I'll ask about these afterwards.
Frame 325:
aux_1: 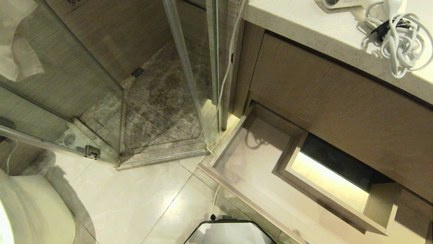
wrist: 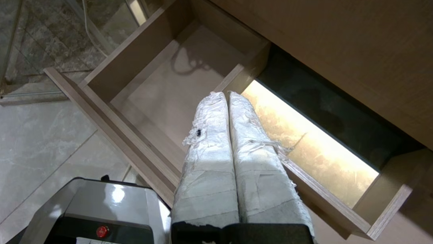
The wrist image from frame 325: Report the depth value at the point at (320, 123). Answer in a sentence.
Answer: Its depth is about 72 cm.
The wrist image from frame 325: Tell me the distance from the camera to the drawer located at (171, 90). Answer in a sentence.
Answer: I'd say 72 cm.
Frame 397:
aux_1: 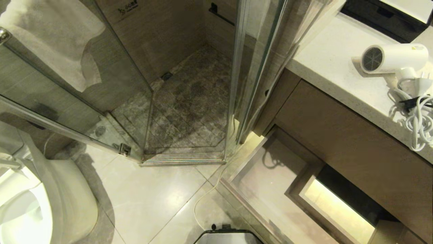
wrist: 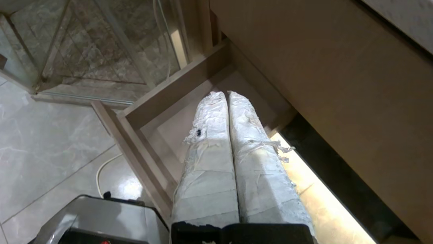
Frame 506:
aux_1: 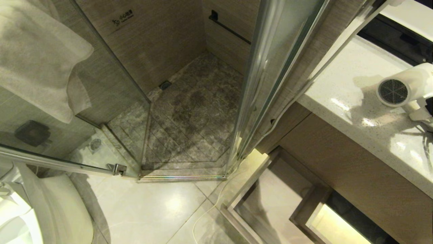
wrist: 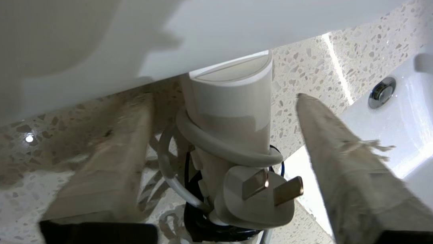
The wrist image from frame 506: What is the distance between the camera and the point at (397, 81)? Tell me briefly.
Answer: Roughly 44 cm from the viewpoint.
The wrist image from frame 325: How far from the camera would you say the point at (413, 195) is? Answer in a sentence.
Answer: Its depth is about 63 cm.
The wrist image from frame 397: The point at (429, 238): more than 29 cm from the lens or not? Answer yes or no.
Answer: yes
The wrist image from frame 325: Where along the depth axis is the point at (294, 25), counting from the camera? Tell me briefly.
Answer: About 45 cm from the camera.
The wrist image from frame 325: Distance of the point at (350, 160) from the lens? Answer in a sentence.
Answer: That's 69 cm.
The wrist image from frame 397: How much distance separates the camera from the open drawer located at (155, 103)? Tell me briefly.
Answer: Close to 72 cm.
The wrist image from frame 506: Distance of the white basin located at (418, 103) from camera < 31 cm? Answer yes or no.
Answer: no
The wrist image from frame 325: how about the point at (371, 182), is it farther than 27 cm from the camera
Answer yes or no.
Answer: yes
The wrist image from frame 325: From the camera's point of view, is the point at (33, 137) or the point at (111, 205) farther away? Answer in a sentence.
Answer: I'd go with the point at (33, 137).
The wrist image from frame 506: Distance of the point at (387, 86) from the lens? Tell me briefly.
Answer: Estimated at 44 cm.
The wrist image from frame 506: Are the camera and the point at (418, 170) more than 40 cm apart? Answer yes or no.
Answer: yes
